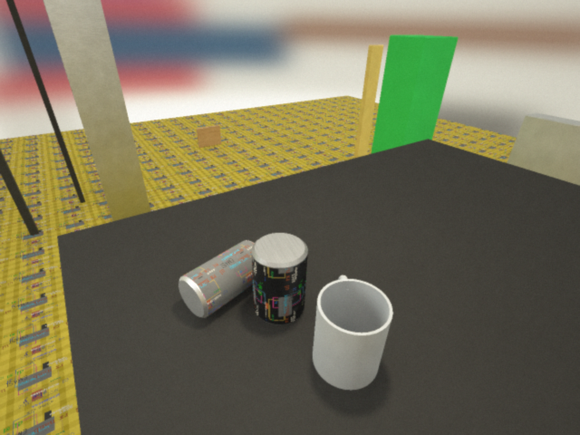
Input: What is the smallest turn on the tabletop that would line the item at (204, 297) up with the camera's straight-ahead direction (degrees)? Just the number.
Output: 40
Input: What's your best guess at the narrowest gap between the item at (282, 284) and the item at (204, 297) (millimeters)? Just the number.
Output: 9
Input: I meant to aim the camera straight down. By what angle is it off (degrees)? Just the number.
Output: 59
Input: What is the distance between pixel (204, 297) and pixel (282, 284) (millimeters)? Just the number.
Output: 106
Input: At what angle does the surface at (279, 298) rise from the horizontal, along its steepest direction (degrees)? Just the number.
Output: 90
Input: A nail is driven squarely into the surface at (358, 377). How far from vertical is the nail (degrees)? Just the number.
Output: 90
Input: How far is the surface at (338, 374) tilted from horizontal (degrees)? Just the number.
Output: 90
